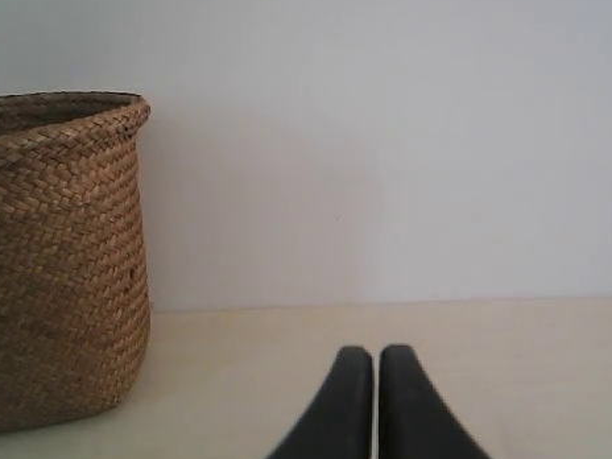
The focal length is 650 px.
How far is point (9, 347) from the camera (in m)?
0.47
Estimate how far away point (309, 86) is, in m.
0.62
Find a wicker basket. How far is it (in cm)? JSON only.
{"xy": [57, 300], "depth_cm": 47.9}
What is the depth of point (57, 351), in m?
0.49
